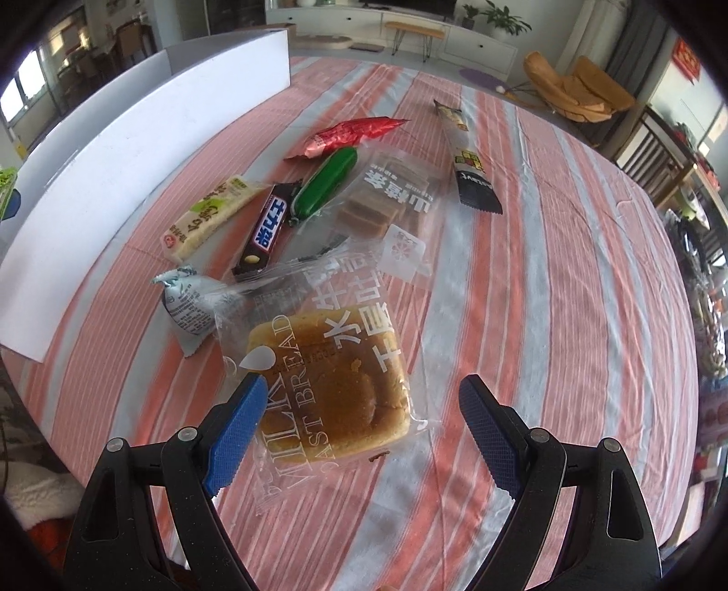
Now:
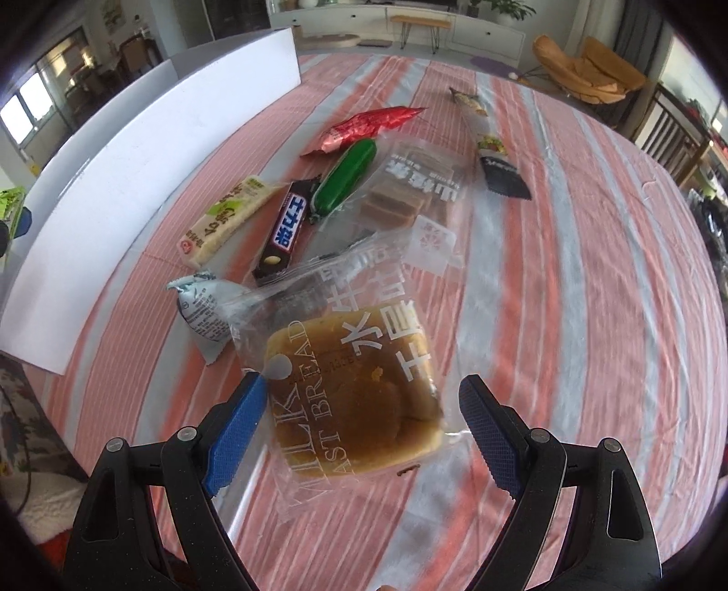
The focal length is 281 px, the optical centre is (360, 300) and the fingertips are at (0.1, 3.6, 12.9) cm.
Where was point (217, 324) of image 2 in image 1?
[199, 319]
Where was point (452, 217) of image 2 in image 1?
[423, 228]
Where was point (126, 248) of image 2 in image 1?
[109, 239]
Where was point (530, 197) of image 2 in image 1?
[501, 211]
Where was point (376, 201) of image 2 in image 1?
[353, 208]
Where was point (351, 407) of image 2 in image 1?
[330, 396]
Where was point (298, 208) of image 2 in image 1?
[278, 210]
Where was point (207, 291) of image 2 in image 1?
[192, 286]
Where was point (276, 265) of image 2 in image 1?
[255, 264]
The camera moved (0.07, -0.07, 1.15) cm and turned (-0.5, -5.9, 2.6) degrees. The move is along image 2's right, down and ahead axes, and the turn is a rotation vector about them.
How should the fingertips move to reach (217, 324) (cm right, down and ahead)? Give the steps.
Same point in image 1: (199, 319)
Lens distortion: too large to triangulate
Depth ~ 14.6 cm
Right of the camera ~ -8.2 cm
Down from the camera ~ 1.4 cm
From the fingertips = (right, down, depth) - fingertips = (-8.2, 1.4, 14.6) - (0.1, 3.6, 12.9) = (-8.3, -2.2, 1.7) cm
Would the fingertips close on that exact spot? no
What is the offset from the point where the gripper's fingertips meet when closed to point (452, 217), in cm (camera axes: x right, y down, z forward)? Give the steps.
Same point in image 1: (423, 228)
Lens distortion: small
With the camera's turn undone = (423, 228) rotated by (0.5, 5.9, -2.6) degrees = (451, 220)
Shift in y = 220 - 217 = 3 px, too small to triangulate
Depth ~ 17.8 cm
Right of the camera ~ 6.3 cm
Down from the camera ~ -5.6 cm
From the fingertips = (right, down, depth) - fingertips = (6.3, -5.6, 17.8) - (0.1, 3.6, 12.9) = (6.2, -9.2, 4.9) cm
Would the fingertips close on that exact spot? no
